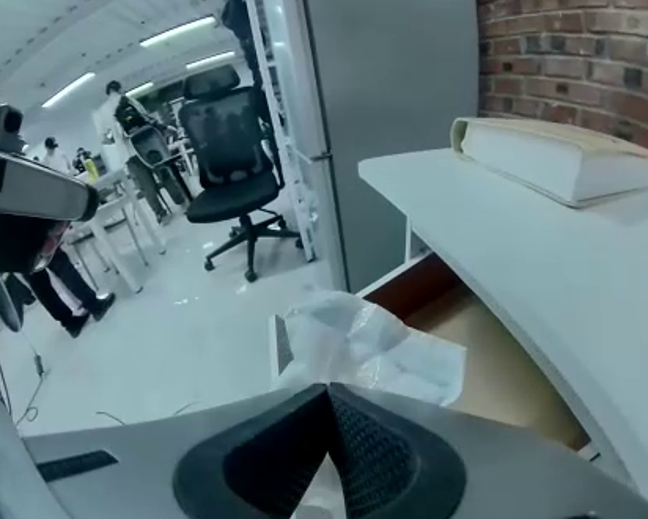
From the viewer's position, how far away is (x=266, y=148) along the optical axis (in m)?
1.432

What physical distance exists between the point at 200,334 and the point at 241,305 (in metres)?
0.248

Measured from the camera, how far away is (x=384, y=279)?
331 mm

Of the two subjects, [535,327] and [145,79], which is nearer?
[535,327]

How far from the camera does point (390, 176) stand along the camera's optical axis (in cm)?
22.5

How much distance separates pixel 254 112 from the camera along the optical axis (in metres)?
1.319

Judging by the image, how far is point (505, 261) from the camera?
10.5 centimetres

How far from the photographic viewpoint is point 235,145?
4.544 feet

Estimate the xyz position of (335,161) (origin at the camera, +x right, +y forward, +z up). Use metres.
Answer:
(0.030, 0.605, 0.262)

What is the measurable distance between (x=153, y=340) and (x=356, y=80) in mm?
1436

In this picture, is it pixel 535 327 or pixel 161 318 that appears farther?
pixel 161 318

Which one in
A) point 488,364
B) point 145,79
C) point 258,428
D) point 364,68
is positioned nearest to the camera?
point 258,428

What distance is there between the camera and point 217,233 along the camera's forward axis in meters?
1.887

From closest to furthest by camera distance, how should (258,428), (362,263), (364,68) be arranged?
(258,428) → (364,68) → (362,263)

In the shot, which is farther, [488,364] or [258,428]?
[488,364]

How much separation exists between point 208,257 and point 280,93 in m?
1.057

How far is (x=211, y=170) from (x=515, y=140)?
63.43 inches

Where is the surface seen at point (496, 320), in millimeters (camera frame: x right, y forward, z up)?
(244, 285, -86)

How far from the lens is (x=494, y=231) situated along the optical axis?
126mm

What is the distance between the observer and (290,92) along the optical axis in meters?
0.616

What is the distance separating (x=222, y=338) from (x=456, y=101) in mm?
1287

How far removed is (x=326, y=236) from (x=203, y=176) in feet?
3.721

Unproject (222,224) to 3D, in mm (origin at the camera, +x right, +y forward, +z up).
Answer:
(-899, 2017, 315)
